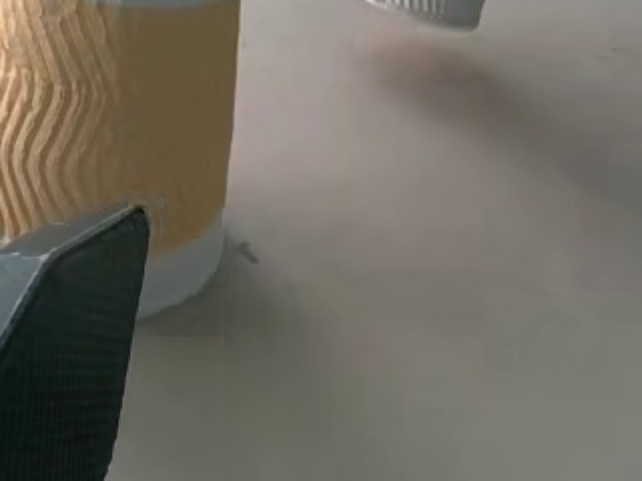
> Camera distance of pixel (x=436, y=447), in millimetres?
181 millimetres
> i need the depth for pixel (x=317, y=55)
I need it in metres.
0.322 metres
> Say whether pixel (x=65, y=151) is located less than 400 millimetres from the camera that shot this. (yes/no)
Yes
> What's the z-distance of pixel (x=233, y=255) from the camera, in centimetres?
21.6 centimetres
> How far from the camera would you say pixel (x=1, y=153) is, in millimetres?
171 millimetres
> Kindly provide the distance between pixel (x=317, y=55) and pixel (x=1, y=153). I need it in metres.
0.175 metres
